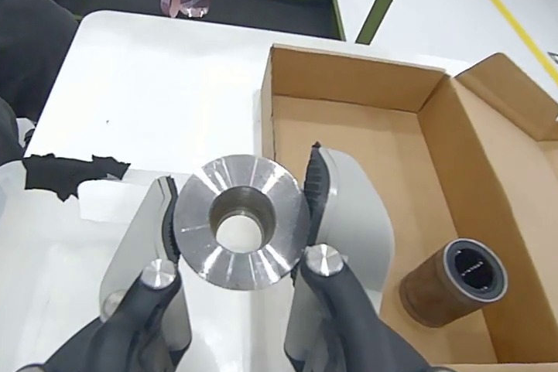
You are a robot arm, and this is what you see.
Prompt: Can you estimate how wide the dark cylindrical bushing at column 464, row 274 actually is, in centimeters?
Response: 5.2 centimeters

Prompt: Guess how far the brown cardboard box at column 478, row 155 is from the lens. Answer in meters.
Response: 0.366 meters

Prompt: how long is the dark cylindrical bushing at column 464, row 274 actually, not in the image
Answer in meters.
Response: 0.086 meters

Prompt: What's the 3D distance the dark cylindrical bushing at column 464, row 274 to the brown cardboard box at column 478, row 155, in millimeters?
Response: 137 millimeters

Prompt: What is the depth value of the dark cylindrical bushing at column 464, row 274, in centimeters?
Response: 29.3 centimeters

